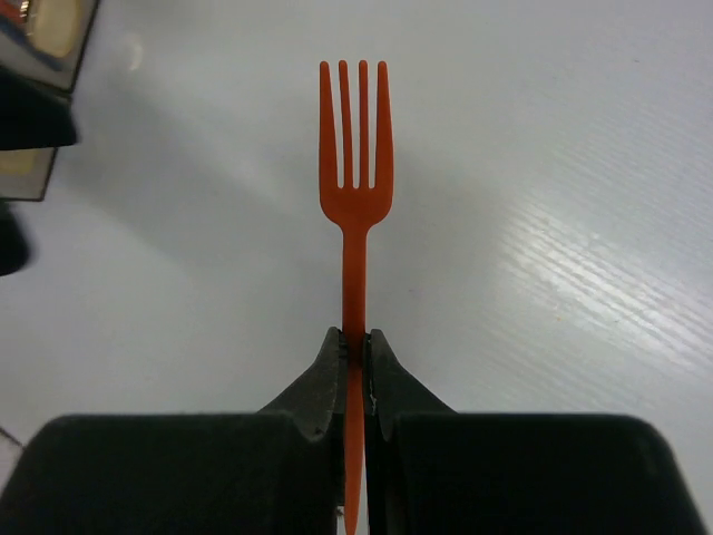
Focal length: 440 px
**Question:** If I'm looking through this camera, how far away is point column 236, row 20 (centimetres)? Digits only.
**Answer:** 26.1

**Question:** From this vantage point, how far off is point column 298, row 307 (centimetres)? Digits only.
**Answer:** 26.7

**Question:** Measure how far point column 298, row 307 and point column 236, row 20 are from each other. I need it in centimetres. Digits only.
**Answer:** 17.5

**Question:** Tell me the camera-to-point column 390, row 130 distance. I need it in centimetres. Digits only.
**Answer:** 12.9

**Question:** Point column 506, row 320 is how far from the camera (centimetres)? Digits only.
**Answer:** 23.7

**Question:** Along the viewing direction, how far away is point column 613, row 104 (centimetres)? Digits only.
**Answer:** 21.5

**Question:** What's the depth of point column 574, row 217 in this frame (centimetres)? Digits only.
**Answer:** 22.4

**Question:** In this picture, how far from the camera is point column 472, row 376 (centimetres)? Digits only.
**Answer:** 24.4

